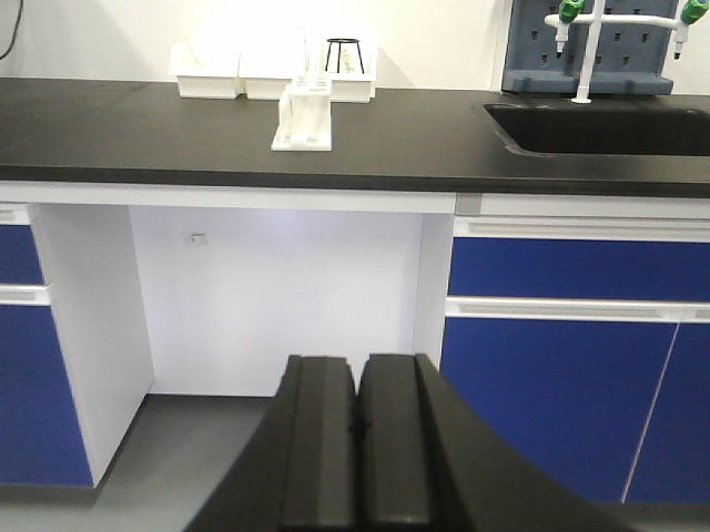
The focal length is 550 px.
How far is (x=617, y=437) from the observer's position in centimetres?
102.0

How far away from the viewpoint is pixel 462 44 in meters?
1.432

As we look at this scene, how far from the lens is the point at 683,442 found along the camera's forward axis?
1026 mm

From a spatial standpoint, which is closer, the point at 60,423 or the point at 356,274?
the point at 60,423

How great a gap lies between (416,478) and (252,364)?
1384 mm

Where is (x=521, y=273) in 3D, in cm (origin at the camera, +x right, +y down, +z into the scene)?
(27.1, 4.2, 88.8)

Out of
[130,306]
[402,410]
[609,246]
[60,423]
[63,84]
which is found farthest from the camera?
[63,84]

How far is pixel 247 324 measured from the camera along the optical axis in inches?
53.57

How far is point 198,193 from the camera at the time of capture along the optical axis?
82.9 cm

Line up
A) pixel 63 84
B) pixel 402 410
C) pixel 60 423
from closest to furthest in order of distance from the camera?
1. pixel 402 410
2. pixel 60 423
3. pixel 63 84

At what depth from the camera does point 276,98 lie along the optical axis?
1.290 m

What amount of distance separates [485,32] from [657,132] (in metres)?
0.485

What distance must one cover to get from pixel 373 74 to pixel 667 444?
3.156ft

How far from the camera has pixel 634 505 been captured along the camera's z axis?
1.178m

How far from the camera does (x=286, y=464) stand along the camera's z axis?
0.256ft

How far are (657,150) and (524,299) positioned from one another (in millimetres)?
661

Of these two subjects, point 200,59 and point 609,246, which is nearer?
point 609,246

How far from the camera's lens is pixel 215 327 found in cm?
136.6

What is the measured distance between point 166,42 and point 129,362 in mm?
825

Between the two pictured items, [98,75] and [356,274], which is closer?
[356,274]

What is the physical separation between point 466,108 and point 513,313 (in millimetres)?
548

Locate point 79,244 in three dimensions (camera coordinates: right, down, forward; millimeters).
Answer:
(-509, -6, 1021)

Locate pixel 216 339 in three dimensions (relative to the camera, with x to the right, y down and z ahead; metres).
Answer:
(-0.346, 0.233, 1.382)
